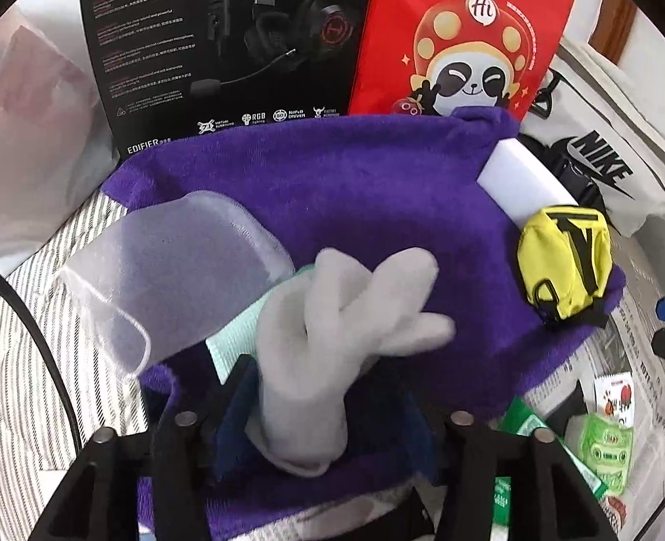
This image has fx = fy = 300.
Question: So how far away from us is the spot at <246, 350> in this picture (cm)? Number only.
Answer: 11.6

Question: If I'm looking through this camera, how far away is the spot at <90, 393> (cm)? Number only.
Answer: 11.1

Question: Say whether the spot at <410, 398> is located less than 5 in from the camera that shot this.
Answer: yes

